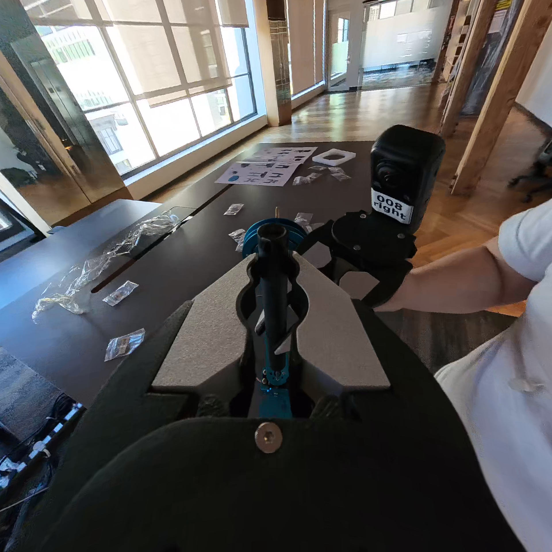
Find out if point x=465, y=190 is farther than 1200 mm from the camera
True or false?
True
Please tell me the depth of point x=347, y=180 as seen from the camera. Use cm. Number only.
74.8
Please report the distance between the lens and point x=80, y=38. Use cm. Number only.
275.7
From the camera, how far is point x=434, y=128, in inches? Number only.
169.0
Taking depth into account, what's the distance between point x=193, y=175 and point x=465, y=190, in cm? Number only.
399.1
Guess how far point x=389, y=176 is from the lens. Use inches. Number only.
6.8
